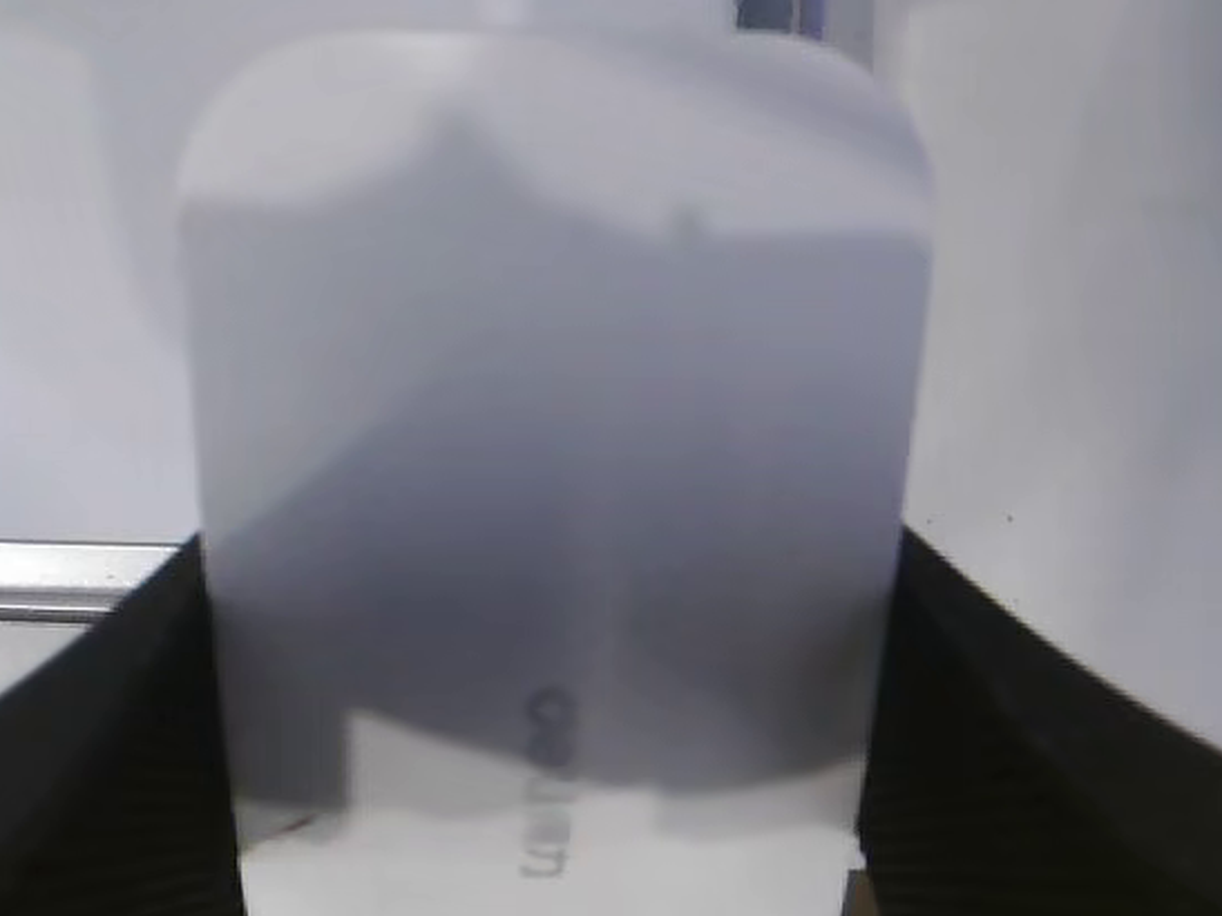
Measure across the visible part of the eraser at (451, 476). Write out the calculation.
Actual size ≈ 6.2 cm
Edges: (202, 476), (901, 476)
Apparent size = 901 - 202 = 699 px
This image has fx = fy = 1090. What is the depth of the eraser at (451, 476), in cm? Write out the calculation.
Depth = focal length * actual size / apparent size = 1090 * 6.2 / 699 = 9.7 cm
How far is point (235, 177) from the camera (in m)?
0.090
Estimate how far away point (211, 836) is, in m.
0.097
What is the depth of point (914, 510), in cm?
25.2
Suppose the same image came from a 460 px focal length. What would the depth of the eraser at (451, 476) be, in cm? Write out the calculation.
Depth = focal length * actual size / apparent size = 460 * 6.2 / 699 = 4.1 cm
